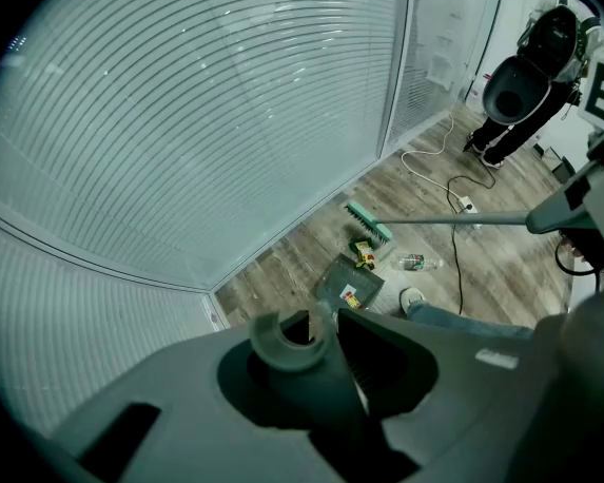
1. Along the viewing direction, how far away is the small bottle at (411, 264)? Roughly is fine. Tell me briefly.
Maybe 60 cm.
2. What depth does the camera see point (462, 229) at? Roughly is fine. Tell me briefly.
Looks like 62 cm.
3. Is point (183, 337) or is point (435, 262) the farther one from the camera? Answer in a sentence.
Point (435, 262) is further.
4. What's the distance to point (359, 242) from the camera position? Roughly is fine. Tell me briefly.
Maybe 73 cm.
